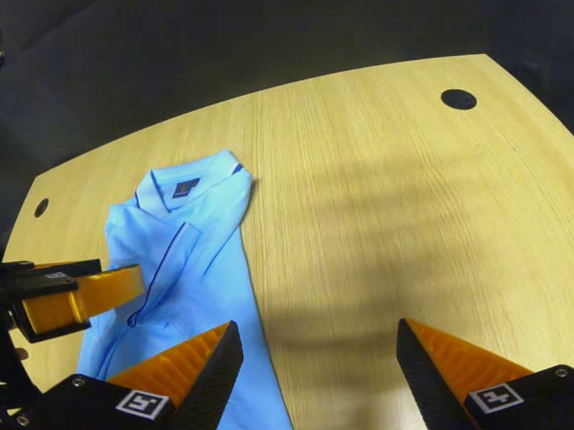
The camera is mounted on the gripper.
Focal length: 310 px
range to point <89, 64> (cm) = 36.5
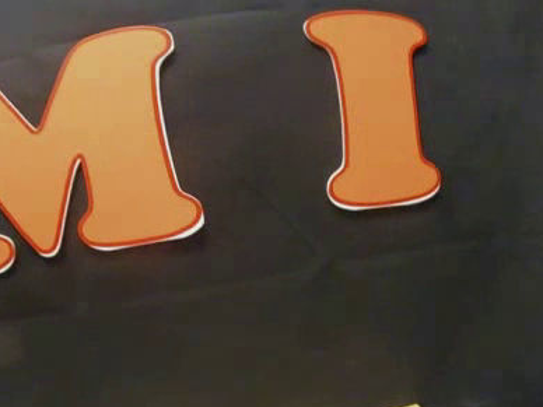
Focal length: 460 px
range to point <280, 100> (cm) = 55.5
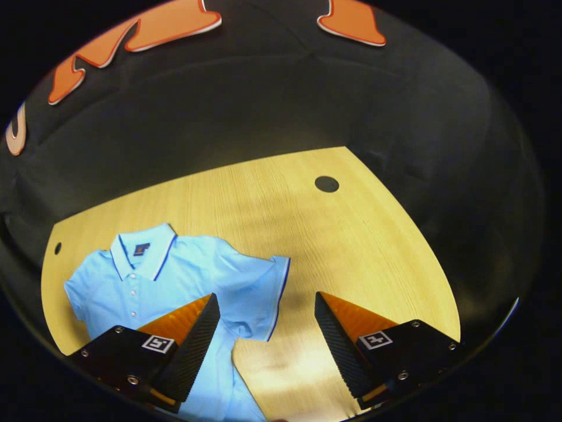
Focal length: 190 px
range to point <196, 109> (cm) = 27.4
